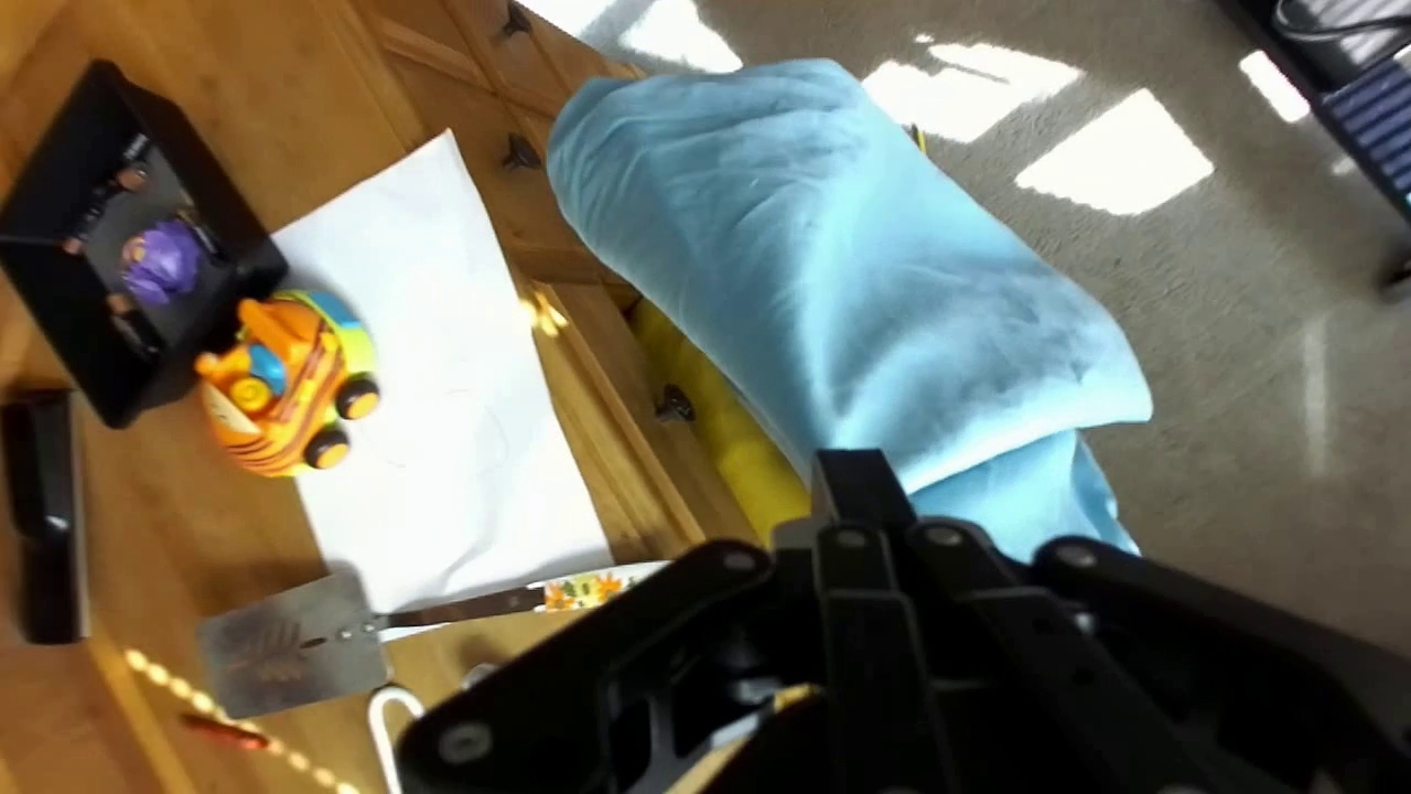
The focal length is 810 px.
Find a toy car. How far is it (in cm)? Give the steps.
Pixel: (291, 382)
Edges: (271, 297), (308, 468)
Apparent size = √((308 − 271)² + (468 − 297)²) = 175 px
True size ≈ 11.0 cm
Distance from the camera = focal length × true size ÷ apparent size = 810 × 11.0 ÷ 175 = 50.9 cm
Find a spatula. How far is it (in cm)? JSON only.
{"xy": [291, 648], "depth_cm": 54.2}
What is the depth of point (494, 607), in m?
0.51
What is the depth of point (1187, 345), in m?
1.02
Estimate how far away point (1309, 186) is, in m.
0.94
